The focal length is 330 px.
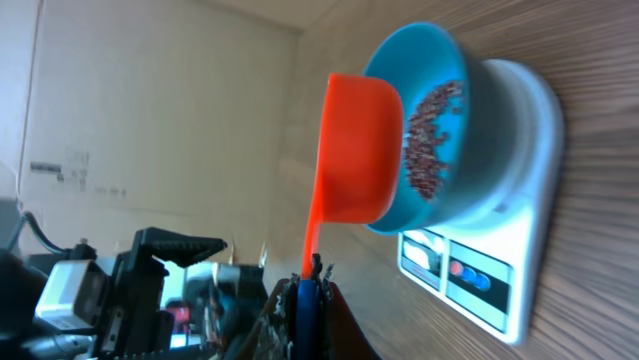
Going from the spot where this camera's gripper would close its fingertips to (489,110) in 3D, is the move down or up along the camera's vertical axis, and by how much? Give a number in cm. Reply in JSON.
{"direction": "up", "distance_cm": 7.7}

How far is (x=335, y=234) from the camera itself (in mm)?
572

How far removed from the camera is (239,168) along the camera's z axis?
3.375 ft

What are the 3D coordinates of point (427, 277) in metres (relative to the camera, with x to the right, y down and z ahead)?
(0.111, 0.099, 0.322)

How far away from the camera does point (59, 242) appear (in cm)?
91.6

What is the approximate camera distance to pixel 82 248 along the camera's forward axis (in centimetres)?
25.8

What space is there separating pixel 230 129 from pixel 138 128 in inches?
10.03

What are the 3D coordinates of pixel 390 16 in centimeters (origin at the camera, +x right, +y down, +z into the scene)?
(11.0, -24.1, 48.0)

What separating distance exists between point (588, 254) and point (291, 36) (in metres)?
0.960

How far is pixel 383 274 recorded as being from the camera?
1.390 ft

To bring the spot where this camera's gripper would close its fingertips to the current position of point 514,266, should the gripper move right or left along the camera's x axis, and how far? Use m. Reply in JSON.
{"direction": "right", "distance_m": 0.144}

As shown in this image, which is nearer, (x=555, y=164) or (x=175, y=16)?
(x=555, y=164)

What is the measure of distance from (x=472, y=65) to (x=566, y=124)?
0.094 metres

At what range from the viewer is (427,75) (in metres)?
0.299

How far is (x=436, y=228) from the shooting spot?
0.311 m

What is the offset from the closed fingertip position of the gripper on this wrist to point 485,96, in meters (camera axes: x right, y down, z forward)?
(0.104, -0.085, 0.104)

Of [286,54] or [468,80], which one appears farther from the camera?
[286,54]

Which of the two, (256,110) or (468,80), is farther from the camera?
(256,110)

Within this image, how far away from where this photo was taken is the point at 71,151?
87.9cm

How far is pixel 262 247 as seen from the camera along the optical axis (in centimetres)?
109.3

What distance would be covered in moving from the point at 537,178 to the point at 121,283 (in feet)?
1.143

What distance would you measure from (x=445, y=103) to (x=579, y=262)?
156mm

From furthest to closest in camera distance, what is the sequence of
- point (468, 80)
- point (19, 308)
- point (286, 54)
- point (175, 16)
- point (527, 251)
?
point (286, 54) > point (175, 16) > point (19, 308) > point (527, 251) > point (468, 80)

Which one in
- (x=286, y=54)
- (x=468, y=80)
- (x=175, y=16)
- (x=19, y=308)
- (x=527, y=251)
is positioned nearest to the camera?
(x=468, y=80)

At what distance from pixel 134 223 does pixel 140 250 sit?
0.756 m

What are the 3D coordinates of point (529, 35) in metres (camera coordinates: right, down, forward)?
(0.177, -0.119, 0.266)

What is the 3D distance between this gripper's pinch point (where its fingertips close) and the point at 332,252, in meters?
0.493
